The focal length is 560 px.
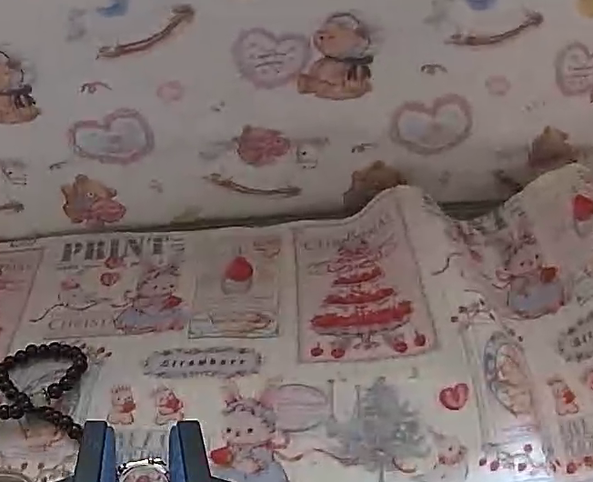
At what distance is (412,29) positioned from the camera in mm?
195

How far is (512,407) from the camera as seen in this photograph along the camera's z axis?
6.51 inches

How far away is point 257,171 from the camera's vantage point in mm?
241

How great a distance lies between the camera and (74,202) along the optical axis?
0.810 feet

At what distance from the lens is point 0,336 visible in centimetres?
21.6

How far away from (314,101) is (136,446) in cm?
14.4

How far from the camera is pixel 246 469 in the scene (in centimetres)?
17.0

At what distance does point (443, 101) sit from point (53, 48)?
0.153m

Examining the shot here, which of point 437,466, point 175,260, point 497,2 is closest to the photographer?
point 437,466

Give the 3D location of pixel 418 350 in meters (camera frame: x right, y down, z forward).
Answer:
(0.046, 0.038, 0.197)

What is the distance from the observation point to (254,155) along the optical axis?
23.3cm

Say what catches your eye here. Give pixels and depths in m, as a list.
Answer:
- printed cloth (414, 425): 0.177 m

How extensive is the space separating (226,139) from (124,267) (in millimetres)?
75

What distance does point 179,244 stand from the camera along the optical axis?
25.0 centimetres

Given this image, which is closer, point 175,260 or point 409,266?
point 409,266

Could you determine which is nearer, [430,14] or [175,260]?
[430,14]

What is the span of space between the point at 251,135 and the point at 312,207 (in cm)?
5.1

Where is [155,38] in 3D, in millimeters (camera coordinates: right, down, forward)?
(-48, -75, 191)
